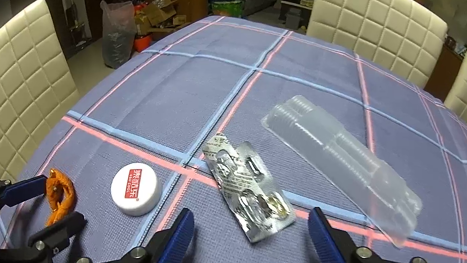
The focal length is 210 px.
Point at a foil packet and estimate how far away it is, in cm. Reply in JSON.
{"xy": [252, 194], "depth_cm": 12.0}
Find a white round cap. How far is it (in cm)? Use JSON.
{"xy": [135, 188], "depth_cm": 12.7}
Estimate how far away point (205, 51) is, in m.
0.27
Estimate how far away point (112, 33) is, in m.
1.36
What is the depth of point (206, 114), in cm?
19.0
